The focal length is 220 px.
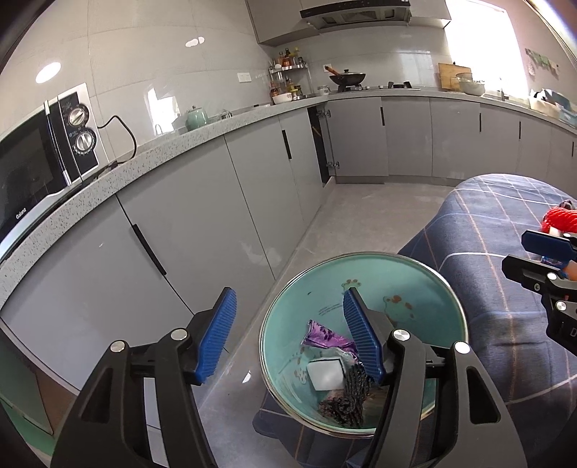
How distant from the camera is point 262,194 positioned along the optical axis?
0.86m

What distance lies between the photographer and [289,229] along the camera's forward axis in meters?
1.10

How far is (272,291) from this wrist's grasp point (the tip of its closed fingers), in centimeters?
88.8

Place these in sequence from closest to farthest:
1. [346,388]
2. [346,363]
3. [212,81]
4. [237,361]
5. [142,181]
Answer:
[346,388], [346,363], [142,181], [237,361], [212,81]

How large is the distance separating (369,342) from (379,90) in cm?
174.4

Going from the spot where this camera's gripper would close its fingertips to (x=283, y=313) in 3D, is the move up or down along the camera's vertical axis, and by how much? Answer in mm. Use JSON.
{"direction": "down", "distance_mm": 59}

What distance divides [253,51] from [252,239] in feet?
5.93

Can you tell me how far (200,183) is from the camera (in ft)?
1.88

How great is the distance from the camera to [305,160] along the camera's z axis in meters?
1.20

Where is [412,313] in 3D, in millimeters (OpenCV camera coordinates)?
(175, 109, 268)

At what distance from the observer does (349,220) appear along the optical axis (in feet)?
4.62

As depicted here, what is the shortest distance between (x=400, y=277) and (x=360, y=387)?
0.16 m

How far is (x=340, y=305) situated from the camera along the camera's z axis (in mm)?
324

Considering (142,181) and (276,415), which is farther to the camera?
(142,181)

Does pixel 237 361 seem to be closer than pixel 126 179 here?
No

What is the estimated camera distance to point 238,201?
0.73 meters

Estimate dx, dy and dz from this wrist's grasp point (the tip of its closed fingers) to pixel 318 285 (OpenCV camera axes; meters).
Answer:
(0.041, 0.031, 0.165)

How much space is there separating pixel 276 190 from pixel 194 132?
50.3cm

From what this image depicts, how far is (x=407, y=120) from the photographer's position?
1.32m

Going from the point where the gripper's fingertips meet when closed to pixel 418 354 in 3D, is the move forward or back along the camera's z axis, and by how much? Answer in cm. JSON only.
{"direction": "back", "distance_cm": 7.0}

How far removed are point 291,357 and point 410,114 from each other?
172.4cm

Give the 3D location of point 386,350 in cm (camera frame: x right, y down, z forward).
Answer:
(3.6, 4.2, 6.9)

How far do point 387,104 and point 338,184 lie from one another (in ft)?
2.70

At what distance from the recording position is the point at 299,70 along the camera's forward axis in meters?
1.81

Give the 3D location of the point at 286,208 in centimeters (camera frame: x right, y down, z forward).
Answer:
(-1.3, -13.1, 105.1)

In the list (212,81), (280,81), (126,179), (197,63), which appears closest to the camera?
(126,179)

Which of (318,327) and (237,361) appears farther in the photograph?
(237,361)
